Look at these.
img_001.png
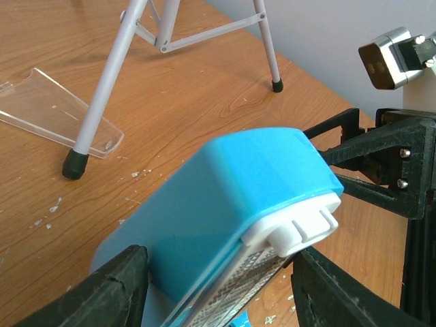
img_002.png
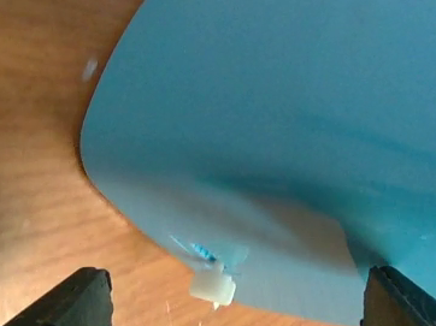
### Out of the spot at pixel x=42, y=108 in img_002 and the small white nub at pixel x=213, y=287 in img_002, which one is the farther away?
small white nub at pixel x=213, y=287 in img_002

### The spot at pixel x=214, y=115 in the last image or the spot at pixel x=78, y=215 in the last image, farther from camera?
spot at pixel x=78, y=215 in the last image

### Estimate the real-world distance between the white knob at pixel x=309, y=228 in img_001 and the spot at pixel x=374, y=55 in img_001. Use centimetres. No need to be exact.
20

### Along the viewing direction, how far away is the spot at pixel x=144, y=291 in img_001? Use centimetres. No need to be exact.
9

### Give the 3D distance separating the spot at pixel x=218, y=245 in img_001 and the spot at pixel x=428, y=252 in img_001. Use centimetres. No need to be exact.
43

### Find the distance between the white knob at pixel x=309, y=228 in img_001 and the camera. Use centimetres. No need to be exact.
7

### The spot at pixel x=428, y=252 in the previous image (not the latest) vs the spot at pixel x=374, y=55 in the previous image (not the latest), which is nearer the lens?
spot at pixel x=374, y=55 in the previous image (not the latest)

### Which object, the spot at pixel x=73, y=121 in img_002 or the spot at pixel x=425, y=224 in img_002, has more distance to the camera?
spot at pixel x=73, y=121 in img_002

